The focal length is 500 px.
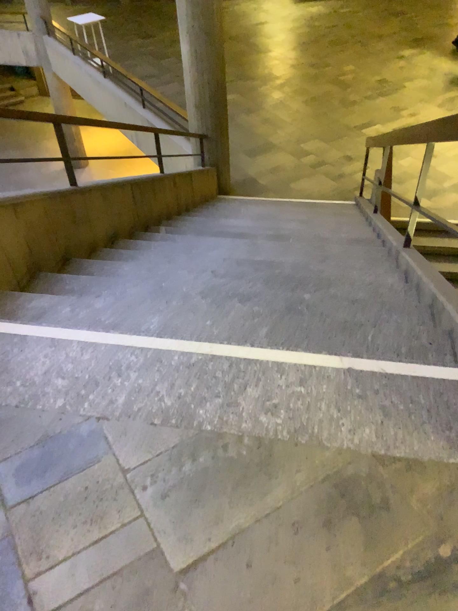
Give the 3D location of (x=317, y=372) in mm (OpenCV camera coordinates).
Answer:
(290, 238, 1636)

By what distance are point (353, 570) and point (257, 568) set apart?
0.22 m

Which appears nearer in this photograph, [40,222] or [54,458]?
[54,458]

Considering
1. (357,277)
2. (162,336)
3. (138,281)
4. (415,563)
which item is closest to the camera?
(415,563)

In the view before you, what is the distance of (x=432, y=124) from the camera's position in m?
2.88

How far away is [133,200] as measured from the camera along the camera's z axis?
396cm

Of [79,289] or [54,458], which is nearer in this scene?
[54,458]

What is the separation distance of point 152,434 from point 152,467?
0.11 m

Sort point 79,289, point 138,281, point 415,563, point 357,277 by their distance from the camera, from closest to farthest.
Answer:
point 415,563
point 79,289
point 138,281
point 357,277

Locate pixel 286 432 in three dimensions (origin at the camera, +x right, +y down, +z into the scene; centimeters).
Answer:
(17, 38, 146)

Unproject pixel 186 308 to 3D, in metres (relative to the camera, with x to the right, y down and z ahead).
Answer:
(-0.19, 0.04, 2.24)

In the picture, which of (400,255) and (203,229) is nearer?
(400,255)

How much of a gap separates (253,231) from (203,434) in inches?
111

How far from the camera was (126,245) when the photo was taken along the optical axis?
3486mm

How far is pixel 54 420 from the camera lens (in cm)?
152

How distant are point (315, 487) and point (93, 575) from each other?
59cm

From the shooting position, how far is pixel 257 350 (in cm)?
173

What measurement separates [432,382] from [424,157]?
1.79m

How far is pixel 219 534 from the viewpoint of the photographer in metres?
1.25

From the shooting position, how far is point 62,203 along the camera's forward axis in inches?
111

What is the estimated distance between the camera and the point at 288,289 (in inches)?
98.2

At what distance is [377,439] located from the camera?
1.43 m

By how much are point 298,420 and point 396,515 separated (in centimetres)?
36
